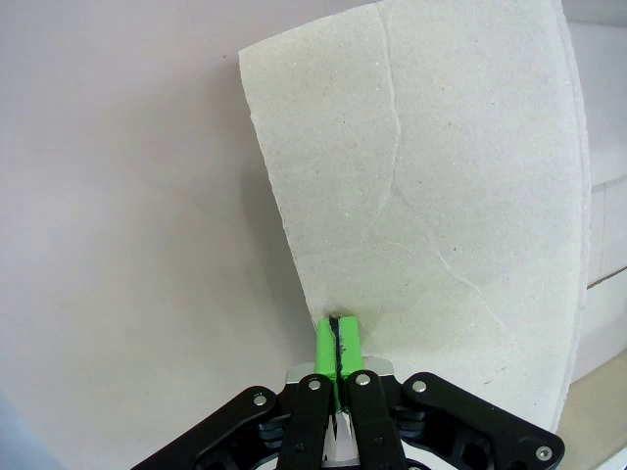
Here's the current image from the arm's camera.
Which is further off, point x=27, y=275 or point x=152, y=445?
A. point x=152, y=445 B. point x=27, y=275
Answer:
A. point x=152, y=445
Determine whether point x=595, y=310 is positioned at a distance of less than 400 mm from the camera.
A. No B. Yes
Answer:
B. Yes
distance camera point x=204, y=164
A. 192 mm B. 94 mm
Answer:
A. 192 mm
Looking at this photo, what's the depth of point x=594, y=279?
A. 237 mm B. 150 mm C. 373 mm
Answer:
A. 237 mm
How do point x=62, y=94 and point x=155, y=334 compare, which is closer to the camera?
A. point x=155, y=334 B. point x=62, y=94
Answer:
B. point x=62, y=94
